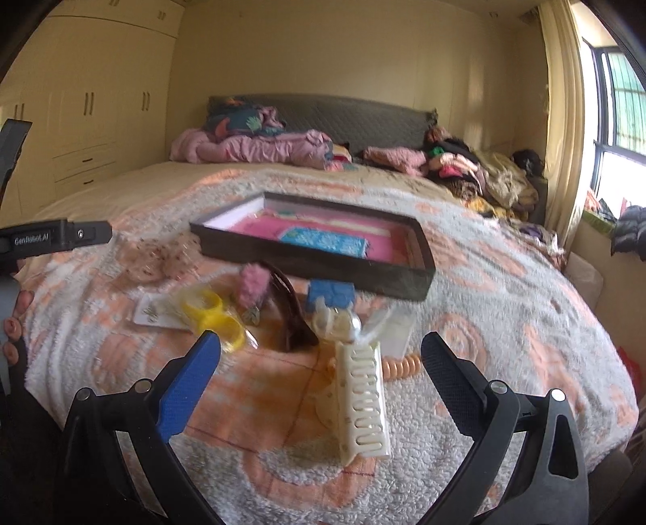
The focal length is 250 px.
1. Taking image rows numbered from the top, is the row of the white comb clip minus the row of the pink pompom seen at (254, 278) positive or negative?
positive
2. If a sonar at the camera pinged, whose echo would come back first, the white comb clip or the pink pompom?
the white comb clip
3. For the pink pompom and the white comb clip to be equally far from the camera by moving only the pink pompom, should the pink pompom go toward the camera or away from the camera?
toward the camera
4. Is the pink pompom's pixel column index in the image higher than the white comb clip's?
no
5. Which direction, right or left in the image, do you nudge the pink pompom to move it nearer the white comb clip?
right
